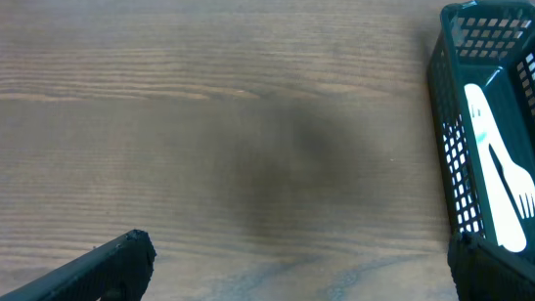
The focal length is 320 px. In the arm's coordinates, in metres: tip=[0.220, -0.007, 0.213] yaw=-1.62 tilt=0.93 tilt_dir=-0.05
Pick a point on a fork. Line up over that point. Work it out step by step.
Fork: pixel (513, 172)
Spot straight below the gripper: (295, 281)
Offset right in the picture: about 0.233 m
Offset up in the picture: about 0.108 m
Picture right, in the arm's axes = (cos(yaw), sin(yaw)) = (cos(-1.62), sin(-1.62)) = (-0.049, -0.999)
Picture up, in the arm's axes = (-sin(yaw), cos(yaw)) = (0.999, -0.049)
Move = offset right * picture right + offset up * picture up = 0.233 * (-0.049, -0.999) + 0.108 * (0.999, -0.049) = (0.096, -0.238) m
New position = tip + move = (0.220, -0.007) + (0.096, -0.238) = (0.316, -0.245) m
Distance to move = sqrt(0.096^2 + (-0.238)^2) = 0.257 m
Lined up to begin with (within 0.02 m)? 0.257 >= 0.02, so no
